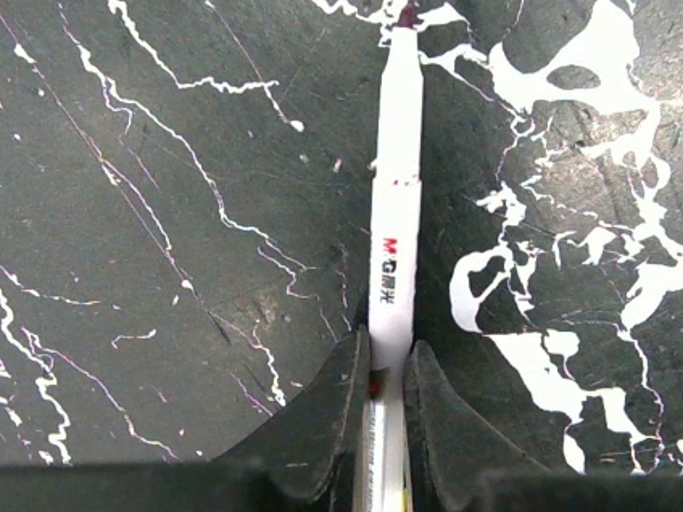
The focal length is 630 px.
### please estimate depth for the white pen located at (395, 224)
12.6 centimetres

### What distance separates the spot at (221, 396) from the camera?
16.4 centimetres

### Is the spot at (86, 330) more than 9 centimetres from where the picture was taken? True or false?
true

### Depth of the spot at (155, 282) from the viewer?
15.4 centimetres

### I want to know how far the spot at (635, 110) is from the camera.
11.9 centimetres

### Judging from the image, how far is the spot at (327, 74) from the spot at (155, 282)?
6.5 centimetres

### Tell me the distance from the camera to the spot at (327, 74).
12.7 centimetres

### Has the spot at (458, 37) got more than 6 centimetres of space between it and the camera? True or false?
true

